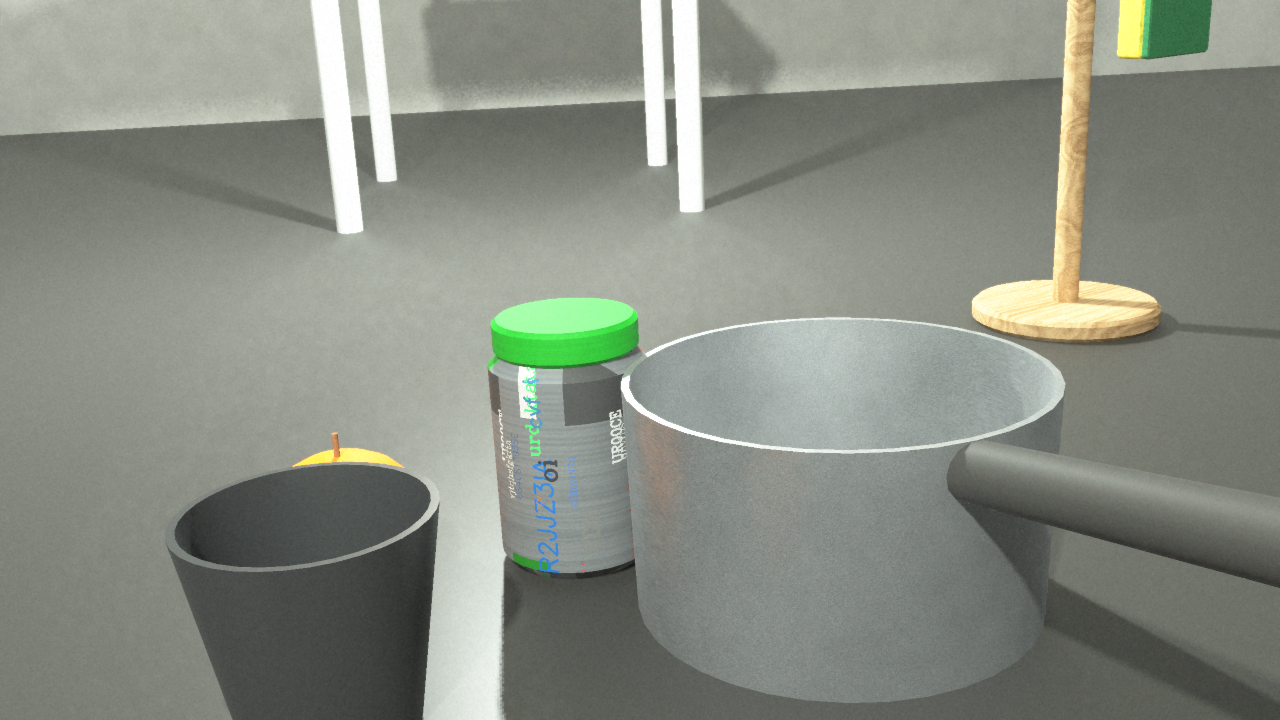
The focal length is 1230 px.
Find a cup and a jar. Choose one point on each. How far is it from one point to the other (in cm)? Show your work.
Cup: at (319, 611), depth ≈ 38.0 cm
Jar: at (563, 434), depth ≈ 50.9 cm
Offset in the image plane ≈ 8.2 cm
Depth offset = 50.9 - 38.0 = 12.9 cm
Straight-line distance = √(offset in the image plane² + depth offset²) = √(8.2² + 12.9²) = 15.3 cm
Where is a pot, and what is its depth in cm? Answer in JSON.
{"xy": [879, 525], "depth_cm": 41.2}
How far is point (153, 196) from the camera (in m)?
1.675
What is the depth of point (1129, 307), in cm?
86.1
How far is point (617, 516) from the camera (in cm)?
52.6
